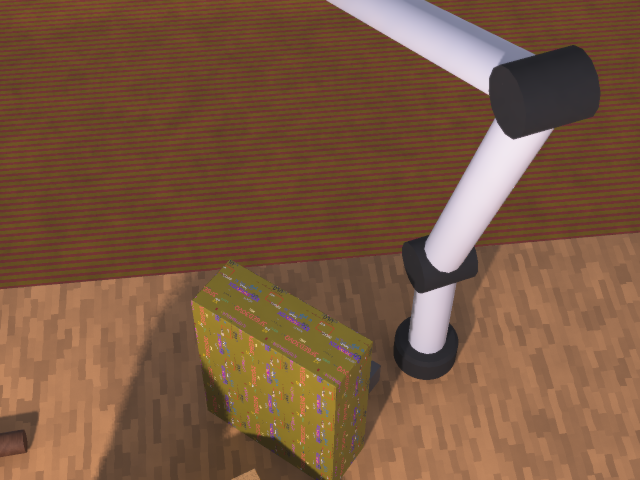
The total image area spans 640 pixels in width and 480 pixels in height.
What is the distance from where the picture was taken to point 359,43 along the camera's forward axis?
280.0cm

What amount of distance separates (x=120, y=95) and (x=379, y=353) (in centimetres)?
165.6

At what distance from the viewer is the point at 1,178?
2.49 m

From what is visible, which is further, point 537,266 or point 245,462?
point 537,266

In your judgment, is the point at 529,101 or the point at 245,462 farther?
the point at 245,462

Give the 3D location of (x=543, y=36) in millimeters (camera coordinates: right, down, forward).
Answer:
(600, -547, 2824)

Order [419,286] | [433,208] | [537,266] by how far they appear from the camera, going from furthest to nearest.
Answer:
[433,208]
[537,266]
[419,286]

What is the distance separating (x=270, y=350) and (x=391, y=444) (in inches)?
9.51

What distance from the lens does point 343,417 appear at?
1.00 meters

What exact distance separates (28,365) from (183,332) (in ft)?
0.58

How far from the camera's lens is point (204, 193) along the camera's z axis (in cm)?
247.0

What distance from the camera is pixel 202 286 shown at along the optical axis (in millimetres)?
1255

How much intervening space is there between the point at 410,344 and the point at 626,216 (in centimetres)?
142.1

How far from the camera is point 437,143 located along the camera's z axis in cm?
257.6

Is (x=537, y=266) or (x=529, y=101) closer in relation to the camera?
(x=529, y=101)

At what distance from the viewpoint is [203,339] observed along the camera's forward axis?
3.378ft

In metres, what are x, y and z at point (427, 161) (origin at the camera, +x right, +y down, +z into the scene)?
(0.260, -0.190, 2.539)

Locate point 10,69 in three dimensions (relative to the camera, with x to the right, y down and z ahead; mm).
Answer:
(-803, -442, 2726)

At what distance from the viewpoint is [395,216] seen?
95.73 inches

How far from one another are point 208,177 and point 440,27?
1.70 meters

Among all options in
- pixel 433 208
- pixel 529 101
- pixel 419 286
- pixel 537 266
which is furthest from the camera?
pixel 433 208

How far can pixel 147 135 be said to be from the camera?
258.5cm

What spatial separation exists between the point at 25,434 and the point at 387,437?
387 mm
